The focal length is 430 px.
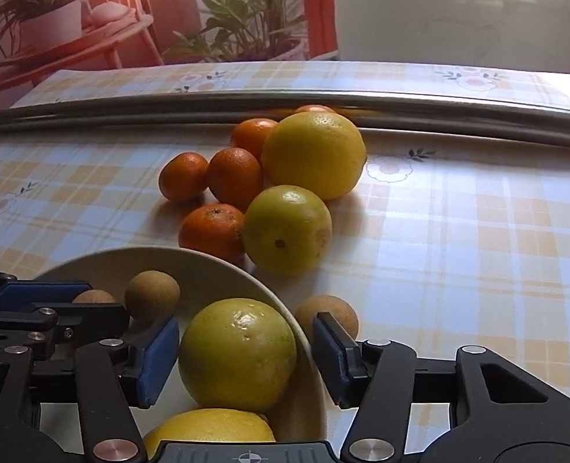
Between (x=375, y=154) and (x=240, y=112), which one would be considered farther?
(x=240, y=112)

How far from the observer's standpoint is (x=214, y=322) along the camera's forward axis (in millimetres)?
141

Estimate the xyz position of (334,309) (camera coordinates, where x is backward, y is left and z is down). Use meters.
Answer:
(-0.184, -0.021, 0.033)

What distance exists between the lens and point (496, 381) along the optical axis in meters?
0.08

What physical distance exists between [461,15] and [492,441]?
1.41m

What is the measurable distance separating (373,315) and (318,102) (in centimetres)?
17.4

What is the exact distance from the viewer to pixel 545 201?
241 millimetres

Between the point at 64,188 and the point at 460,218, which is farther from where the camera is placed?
the point at 64,188

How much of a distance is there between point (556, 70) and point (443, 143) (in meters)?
1.27

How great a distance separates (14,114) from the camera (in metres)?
0.42

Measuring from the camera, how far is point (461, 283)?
211 mm

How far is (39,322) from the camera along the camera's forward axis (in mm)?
148

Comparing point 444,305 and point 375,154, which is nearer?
point 444,305

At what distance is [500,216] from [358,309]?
0.356 ft

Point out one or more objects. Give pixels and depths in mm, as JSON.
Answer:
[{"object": "green-yellow citrus", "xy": [239, 355], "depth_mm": 134}]

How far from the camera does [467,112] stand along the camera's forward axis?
0.934 feet

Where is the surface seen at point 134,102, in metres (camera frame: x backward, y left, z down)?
(-0.365, 0.135, -0.116)

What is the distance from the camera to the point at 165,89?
1.430 feet
